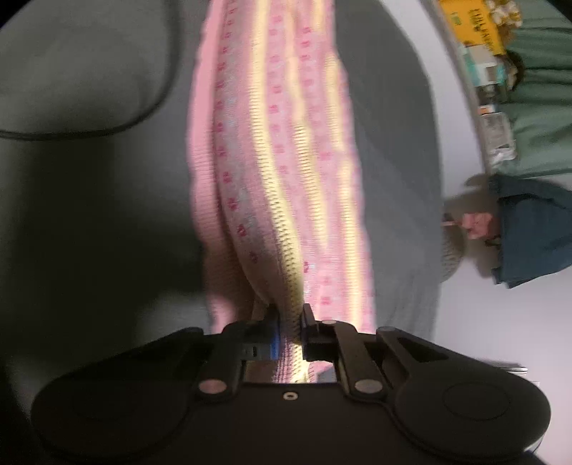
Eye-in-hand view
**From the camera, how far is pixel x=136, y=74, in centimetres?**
12.2 cm.

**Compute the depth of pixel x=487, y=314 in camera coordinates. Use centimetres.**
123.9 cm.

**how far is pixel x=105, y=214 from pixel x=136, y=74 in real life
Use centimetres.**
9.2 cm.

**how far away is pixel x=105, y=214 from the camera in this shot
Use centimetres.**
12.0 cm.

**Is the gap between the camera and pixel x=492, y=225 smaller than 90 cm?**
No.

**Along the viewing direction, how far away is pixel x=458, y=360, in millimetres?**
63 mm.

